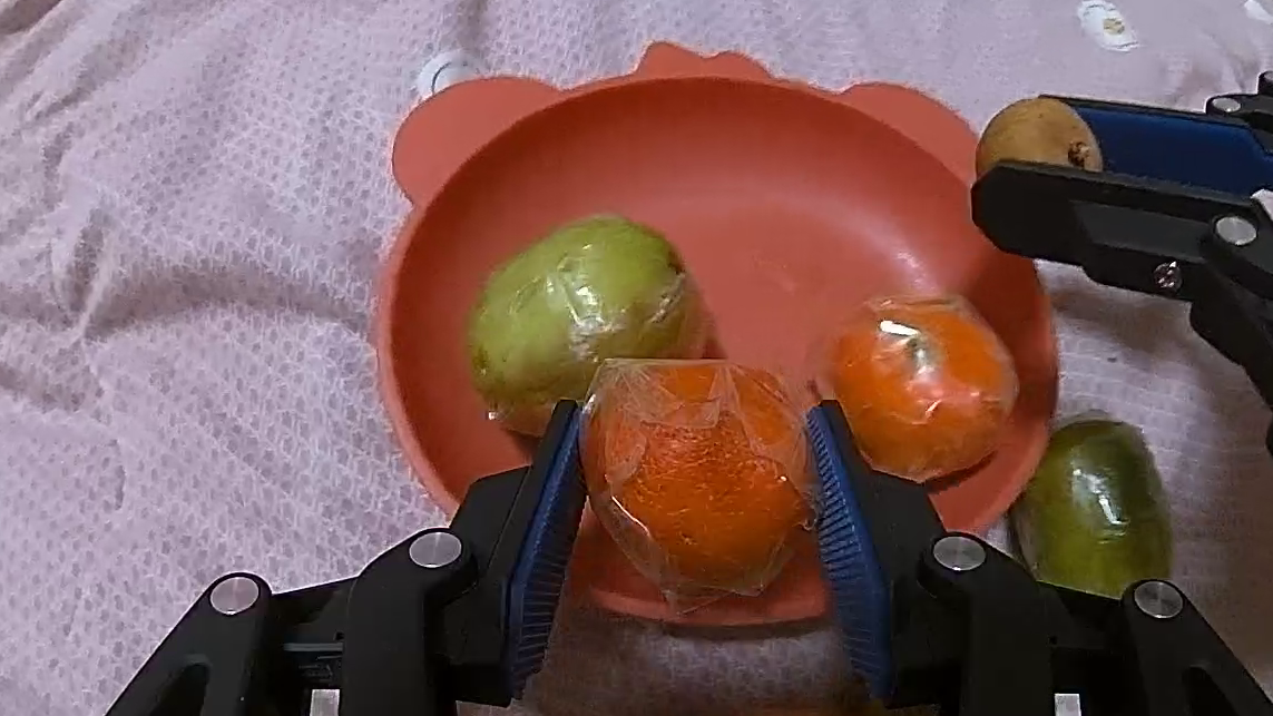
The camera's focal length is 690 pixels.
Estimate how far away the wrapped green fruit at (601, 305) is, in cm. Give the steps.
Actual size: about 4.7 cm
Endpoints: (470, 369), (684, 266)
Apparent size = sqrt((684 - 470)^2 + (369 - 266)^2) = 237 px
Depth = focal length * actual size / apparent size = 690 * 4.7 / 237 = 13.7 cm
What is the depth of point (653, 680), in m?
0.118
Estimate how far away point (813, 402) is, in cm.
15.1
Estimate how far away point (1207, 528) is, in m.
0.146
